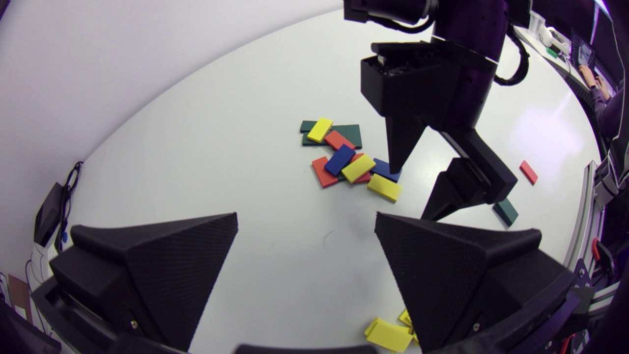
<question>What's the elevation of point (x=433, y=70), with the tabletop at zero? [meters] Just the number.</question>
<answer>0.181</answer>
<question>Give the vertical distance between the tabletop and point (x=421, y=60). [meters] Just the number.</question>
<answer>0.179</answer>
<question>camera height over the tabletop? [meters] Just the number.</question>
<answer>0.256</answer>
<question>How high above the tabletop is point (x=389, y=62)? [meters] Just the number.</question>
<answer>0.180</answer>
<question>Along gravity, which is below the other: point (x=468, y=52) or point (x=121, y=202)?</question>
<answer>point (x=121, y=202)</answer>
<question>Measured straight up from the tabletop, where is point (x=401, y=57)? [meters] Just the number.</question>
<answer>0.181</answer>
